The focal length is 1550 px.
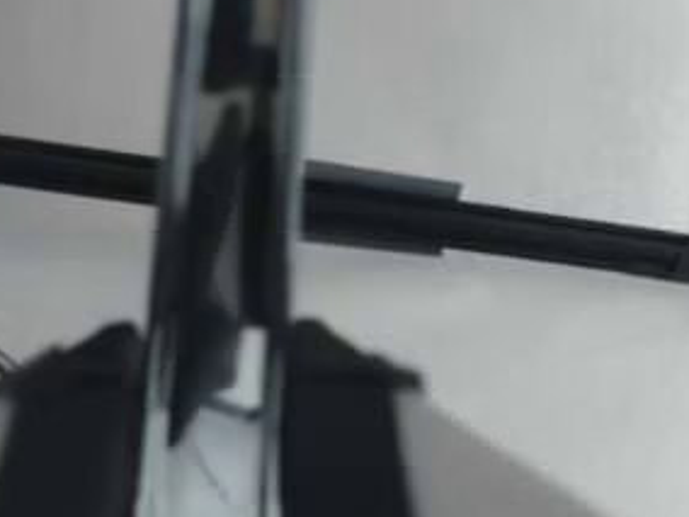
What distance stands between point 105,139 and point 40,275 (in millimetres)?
137

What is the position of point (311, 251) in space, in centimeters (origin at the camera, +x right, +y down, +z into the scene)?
(-2.0, -0.4, 92.6)

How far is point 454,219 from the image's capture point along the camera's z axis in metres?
0.955

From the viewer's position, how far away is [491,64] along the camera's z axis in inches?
37.26

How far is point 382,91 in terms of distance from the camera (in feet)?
3.112

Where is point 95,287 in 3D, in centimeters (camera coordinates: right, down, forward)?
(-13.7, 1.6, 84.5)

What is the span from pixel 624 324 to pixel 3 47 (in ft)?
1.336

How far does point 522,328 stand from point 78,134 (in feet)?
0.958

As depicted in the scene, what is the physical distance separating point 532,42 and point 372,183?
124mm

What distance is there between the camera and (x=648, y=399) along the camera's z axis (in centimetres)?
89.8

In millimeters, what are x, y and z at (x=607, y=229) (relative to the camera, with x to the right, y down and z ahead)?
(162, -17, 984)

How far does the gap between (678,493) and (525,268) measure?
7.51 inches

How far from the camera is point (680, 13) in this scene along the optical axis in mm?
937

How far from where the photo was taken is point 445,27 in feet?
3.047

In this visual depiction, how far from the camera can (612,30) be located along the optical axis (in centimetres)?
94.1

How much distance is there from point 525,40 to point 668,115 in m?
0.109

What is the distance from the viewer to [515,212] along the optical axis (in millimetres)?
974

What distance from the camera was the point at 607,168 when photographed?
3.274ft
